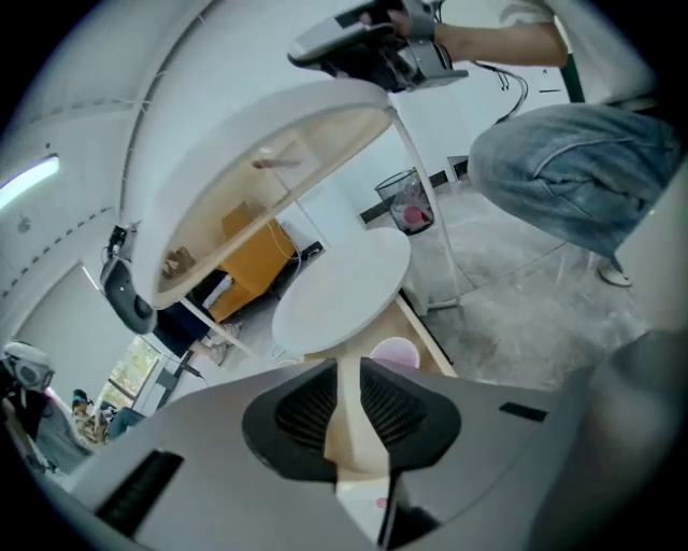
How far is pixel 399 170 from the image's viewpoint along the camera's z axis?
1035 mm

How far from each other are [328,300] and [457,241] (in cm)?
51.7

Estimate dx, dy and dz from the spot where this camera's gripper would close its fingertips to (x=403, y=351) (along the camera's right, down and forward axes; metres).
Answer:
(0.077, 0.057, 0.114)

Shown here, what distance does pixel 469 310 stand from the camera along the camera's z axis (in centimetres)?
34.3

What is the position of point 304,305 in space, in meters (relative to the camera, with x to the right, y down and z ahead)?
(-0.118, 0.077, 0.444)

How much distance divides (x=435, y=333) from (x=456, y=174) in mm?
1234

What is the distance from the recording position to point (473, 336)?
0.972 ft

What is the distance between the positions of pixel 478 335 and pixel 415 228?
0.58 meters

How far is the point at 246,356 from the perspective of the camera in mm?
832

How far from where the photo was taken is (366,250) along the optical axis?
470 millimetres

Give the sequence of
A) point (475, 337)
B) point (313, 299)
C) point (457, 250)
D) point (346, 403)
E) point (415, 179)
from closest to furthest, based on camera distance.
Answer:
point (346, 403) → point (475, 337) → point (313, 299) → point (457, 250) → point (415, 179)

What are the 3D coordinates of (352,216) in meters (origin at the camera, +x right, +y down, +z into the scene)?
(0.035, -0.397, 1.022)

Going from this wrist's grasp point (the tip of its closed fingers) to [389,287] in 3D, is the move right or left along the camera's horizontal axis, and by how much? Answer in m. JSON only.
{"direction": "right", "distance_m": 0.067}

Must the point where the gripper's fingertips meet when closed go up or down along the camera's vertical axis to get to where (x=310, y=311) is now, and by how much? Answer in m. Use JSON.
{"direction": "down", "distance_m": 0.032}

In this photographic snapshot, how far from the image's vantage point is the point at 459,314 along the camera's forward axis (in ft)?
1.16

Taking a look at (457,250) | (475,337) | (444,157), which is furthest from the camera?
(444,157)

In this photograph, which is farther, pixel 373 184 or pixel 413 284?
pixel 373 184

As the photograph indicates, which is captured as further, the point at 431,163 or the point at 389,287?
the point at 431,163

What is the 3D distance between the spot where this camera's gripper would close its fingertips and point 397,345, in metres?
0.14

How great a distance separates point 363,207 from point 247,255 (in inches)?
36.64

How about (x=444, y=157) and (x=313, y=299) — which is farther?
(x=444, y=157)

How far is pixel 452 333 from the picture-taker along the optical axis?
1.095ft

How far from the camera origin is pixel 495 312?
295 mm

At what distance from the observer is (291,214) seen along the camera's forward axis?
131.1cm

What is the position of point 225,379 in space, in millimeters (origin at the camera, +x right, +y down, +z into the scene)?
(-765, 642, 784)

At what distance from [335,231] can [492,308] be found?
3.106 ft

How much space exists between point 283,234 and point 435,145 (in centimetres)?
137.4
